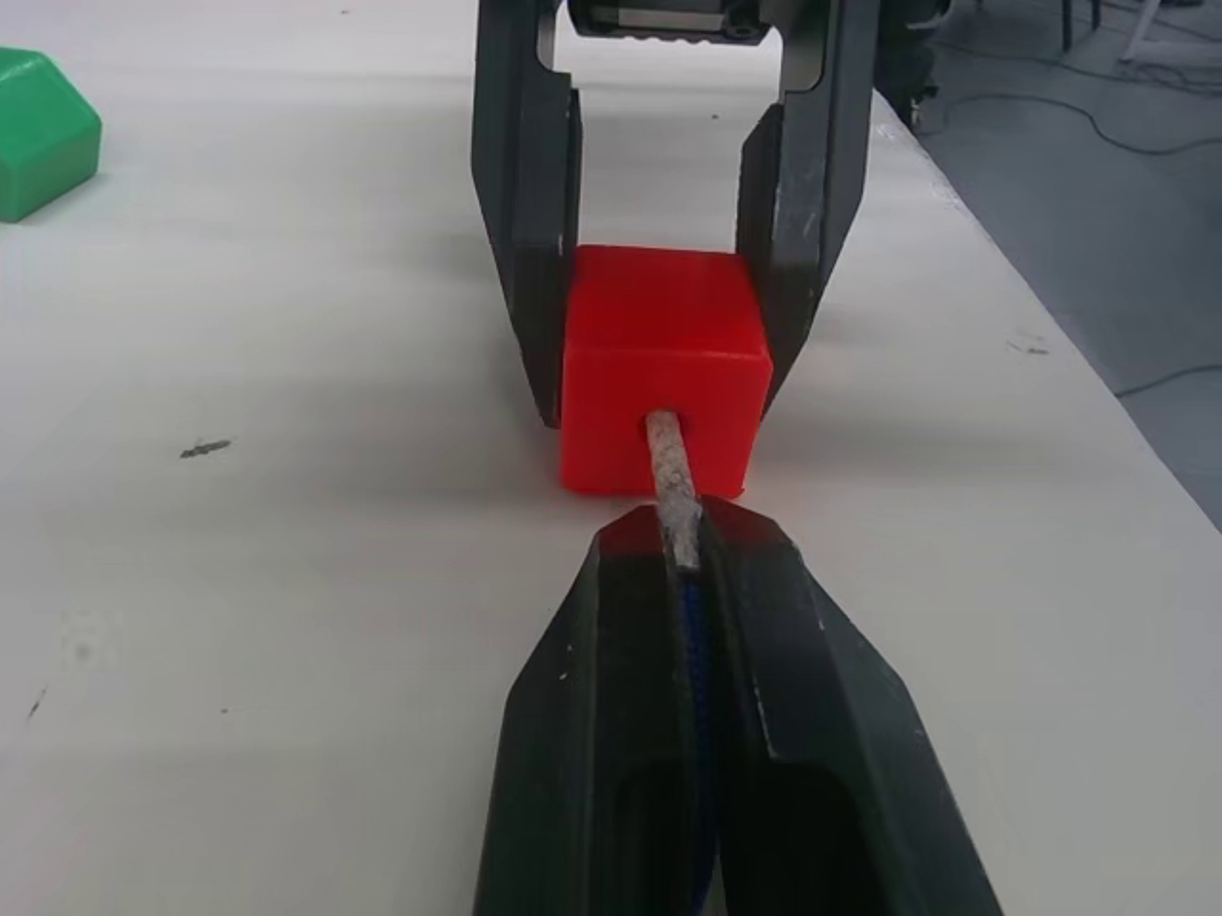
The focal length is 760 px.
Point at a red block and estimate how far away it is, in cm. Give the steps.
Location: (663, 333)
Edge pixels: (563, 367), (767, 380)
Size in pixels = sqrt((767 - 563)^2 + (380 - 367)^2) = 204 px
True size ≈ 2.8 cm
Distance = focal length * true size / size in pixels = 760 * 2.8 / 204 = 10.4 cm
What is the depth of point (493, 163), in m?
0.11
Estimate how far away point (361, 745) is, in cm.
9.0
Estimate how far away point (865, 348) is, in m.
0.15
